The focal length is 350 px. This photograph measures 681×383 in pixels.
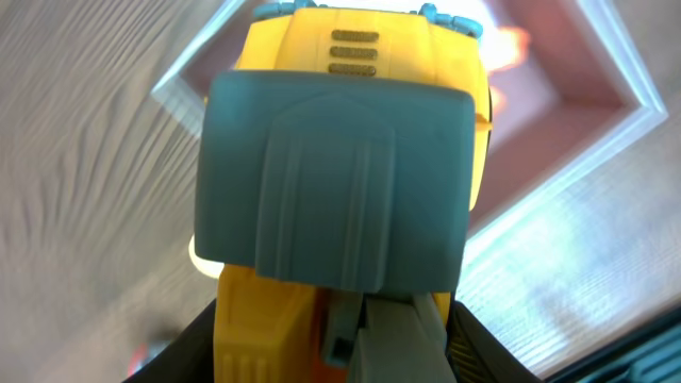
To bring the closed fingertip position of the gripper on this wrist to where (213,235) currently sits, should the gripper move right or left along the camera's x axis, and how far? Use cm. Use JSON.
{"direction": "left", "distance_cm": 2.2}

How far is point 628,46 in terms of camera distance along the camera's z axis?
25.8cm

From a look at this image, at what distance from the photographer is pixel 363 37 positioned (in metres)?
0.075

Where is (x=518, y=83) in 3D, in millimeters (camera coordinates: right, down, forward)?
(137, -85, 269)

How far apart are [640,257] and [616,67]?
18.1 cm

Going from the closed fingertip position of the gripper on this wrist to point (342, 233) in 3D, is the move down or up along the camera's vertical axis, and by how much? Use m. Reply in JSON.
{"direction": "up", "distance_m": 0.027}

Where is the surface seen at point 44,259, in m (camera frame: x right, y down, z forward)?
(-0.290, 0.065, 0.331)

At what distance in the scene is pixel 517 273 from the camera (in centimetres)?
32.8

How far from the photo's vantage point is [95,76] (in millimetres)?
272

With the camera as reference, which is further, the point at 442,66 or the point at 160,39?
the point at 160,39

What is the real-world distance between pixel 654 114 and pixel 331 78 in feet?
1.095

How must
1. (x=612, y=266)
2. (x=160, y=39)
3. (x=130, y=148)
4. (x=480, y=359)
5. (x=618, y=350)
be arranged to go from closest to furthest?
(x=480, y=359)
(x=160, y=39)
(x=130, y=148)
(x=612, y=266)
(x=618, y=350)

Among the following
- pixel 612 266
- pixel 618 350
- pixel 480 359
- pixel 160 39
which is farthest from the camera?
pixel 618 350

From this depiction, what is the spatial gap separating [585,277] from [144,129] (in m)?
0.422

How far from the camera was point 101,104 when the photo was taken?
0.279 meters

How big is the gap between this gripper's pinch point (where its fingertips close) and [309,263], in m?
0.043

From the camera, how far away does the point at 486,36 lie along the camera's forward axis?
0.845 feet

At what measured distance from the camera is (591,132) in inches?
11.05

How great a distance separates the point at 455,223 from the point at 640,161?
0.325m

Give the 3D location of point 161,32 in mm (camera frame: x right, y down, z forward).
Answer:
(-138, -121, 260)

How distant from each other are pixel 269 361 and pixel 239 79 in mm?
51

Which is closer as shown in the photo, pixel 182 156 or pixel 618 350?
pixel 182 156

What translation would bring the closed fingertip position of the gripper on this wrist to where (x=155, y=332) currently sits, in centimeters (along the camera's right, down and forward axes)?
(-19.5, 11.4, 26.4)

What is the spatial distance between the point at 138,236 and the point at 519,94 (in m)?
0.355

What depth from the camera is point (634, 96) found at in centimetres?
27.0

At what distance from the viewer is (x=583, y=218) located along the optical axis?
30.7cm
